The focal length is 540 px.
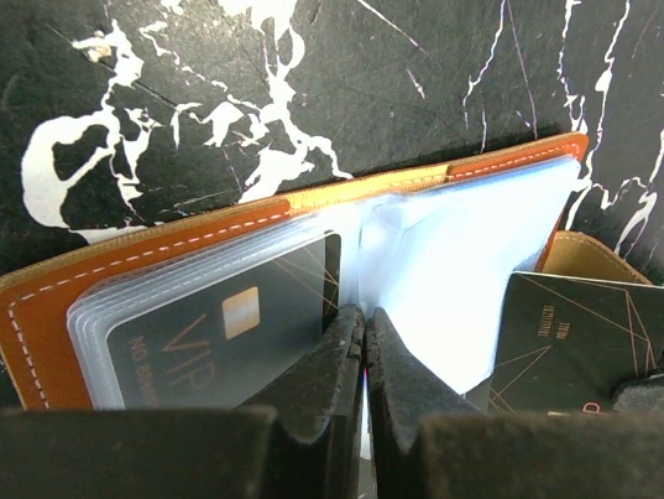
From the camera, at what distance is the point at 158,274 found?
10.4 centimetres

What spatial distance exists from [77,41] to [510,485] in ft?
0.275

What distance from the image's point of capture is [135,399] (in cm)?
10.9

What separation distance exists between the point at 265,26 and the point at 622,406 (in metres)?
0.176

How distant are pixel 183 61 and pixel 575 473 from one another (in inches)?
3.36

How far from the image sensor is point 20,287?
9.4 centimetres

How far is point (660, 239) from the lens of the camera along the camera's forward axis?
0.831ft

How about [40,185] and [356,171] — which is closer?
[40,185]

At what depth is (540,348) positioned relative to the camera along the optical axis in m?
0.184

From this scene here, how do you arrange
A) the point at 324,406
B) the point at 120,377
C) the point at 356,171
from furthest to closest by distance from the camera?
1. the point at 356,171
2. the point at 120,377
3. the point at 324,406

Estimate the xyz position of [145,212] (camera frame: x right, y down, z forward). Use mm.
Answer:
(-35, -7, 103)

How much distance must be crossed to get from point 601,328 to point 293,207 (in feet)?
0.390

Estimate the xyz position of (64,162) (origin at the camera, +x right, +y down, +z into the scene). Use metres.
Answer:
(-0.044, -0.014, 0.091)

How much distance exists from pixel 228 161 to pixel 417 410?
2.36 inches

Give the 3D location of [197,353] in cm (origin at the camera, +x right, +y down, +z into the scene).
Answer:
(-2.8, 2.2, 11.3)

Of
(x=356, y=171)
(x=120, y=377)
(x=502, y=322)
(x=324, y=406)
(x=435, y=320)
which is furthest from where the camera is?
(x=502, y=322)

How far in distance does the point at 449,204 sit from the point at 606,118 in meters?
0.076

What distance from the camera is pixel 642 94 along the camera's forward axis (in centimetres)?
17.4

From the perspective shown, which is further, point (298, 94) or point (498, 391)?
point (498, 391)

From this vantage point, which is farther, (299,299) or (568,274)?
(568,274)

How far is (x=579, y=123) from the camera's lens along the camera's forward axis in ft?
0.534

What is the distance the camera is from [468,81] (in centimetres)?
12.8

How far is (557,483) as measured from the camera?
0.098 ft
